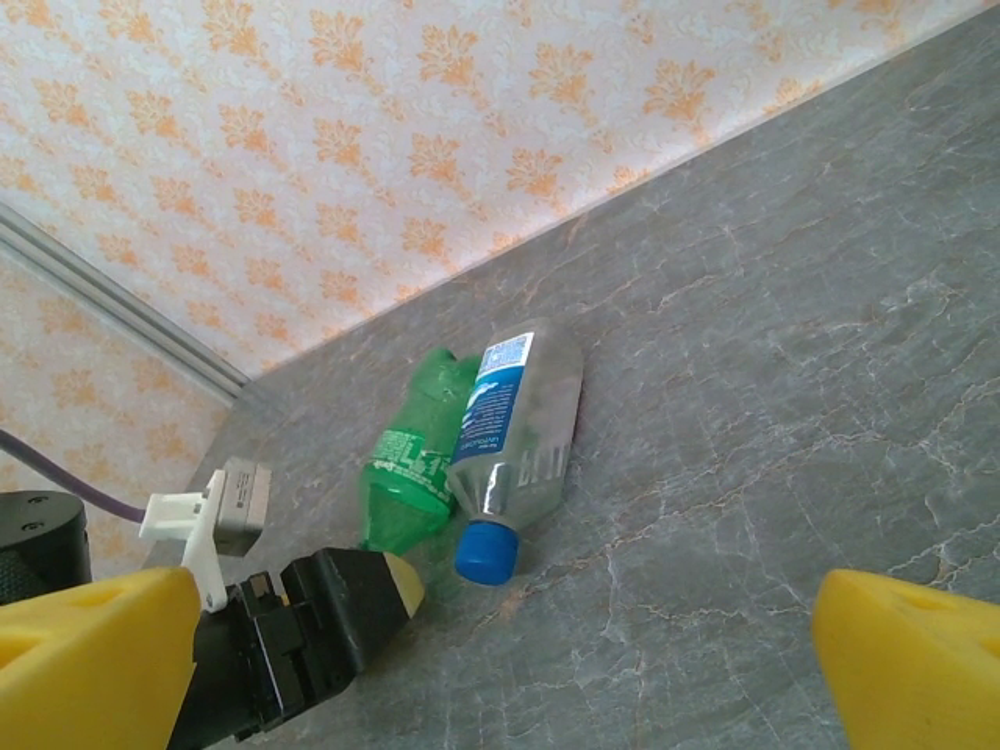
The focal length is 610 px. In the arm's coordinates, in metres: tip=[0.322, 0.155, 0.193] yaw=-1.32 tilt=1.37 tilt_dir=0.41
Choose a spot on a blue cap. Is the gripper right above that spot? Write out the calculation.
Blue cap: at (488, 547)
Spot straight below the gripper: below the image
Offset right in the image ≈ -0.116 m
Offset up in the image ≈ 0.125 m
Image right, in the arm's axes = (cos(yaw), sin(yaw)) = (cos(-1.32), sin(-1.32)) = (0.248, -0.969)
Image up, in the arm's axes = (-sin(yaw), cos(yaw)) = (0.969, 0.248)
Move = offset right · image right + offset up · image up = -0.116 · (0.248, -0.969) + 0.125 · (0.969, 0.248) = (0.092, 0.143) m
Goal = tip + move = (0.322, 0.155) + (0.092, 0.143) = (0.414, 0.298) m
Length of the move = √(0.092² + 0.143²) = 0.170 m
Lined up (within 0.02 m)? 0.170 ≥ 0.02, so no
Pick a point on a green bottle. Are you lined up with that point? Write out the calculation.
Green bottle: at (408, 503)
Spot straight below the gripper: below the image
Offset right in the image ≈ -0.168 m
Offset up in the image ≈ 0.170 m
Image right, in the arm's axes = (cos(yaw), sin(yaw)) = (cos(-1.32), sin(-1.32)) = (0.248, -0.969)
Image up, in the arm's axes = (-sin(yaw), cos(yaw)) = (0.969, 0.248)
Move = offset right · image right + offset up · image up = -0.168 · (0.248, -0.969) + 0.170 · (0.969, 0.248) = (0.123, 0.205) m
Goal = tip + move = (0.322, 0.155) + (0.123, 0.205) = (0.445, 0.360) m
Length of the move = √(0.123² + 0.205²) = 0.239 m
Lined up (within 0.02 m)? 0.239 ≥ 0.02, so no
